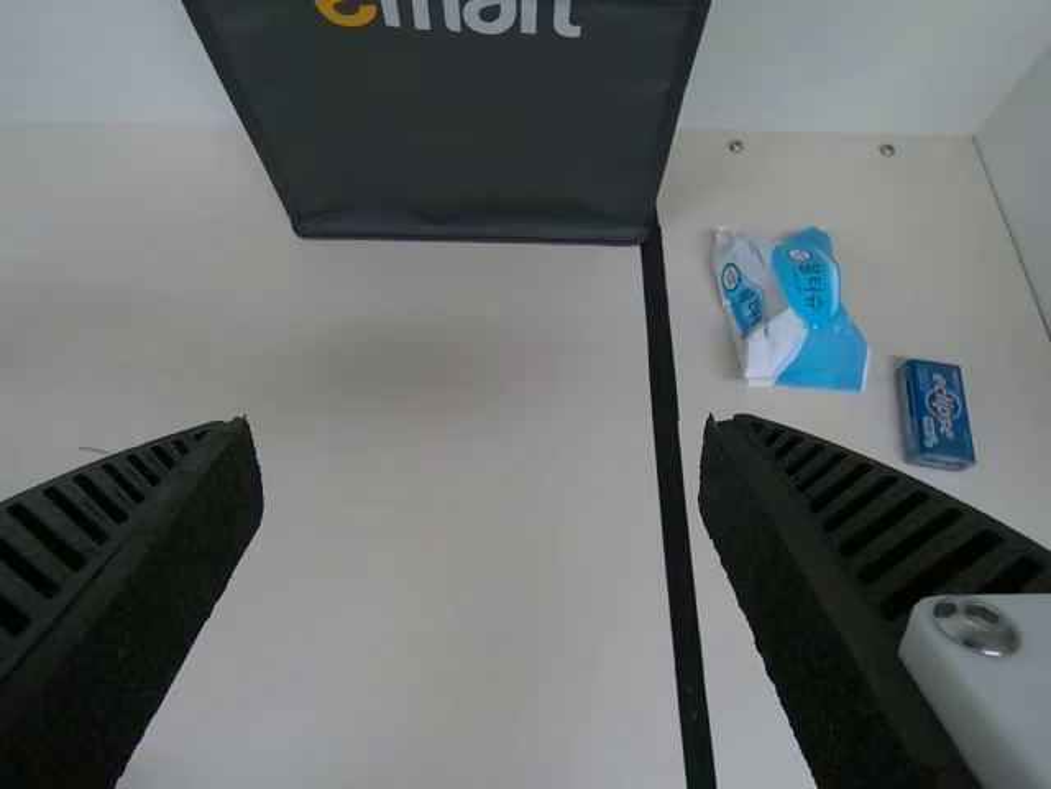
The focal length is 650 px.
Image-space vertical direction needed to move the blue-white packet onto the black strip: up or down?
Down.

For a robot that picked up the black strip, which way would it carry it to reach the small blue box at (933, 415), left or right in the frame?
Right.

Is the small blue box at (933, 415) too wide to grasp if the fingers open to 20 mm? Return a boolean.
True

